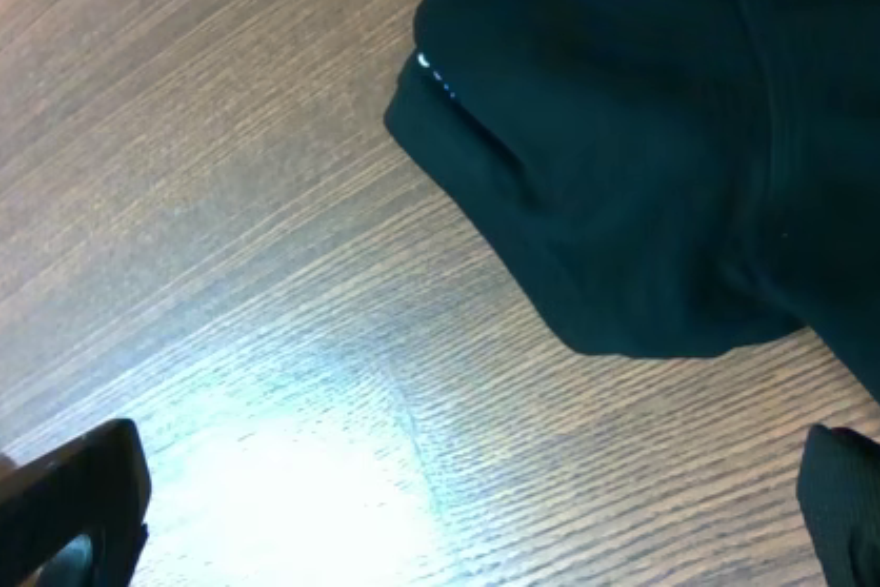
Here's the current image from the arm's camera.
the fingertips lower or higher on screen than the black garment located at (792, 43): lower
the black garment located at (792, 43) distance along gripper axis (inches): 4.8
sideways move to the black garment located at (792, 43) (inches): right 3.3
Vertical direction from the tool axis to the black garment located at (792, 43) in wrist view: up
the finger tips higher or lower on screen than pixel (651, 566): higher
